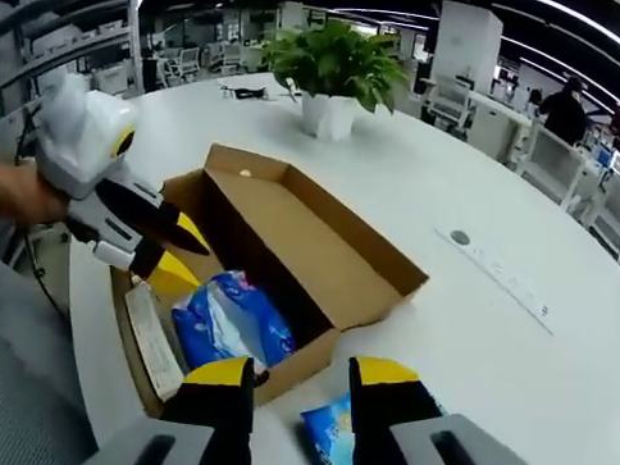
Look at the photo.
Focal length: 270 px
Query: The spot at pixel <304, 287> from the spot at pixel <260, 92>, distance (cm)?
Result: Measured in 3D, the distance from the spot at pixel <304, 287> to the spot at pixel <260, 92> is 102.4 centimeters.
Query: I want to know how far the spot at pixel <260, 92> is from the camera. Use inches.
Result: The estimated depth of the spot at pixel <260, 92> from the camera is 39.6 inches.
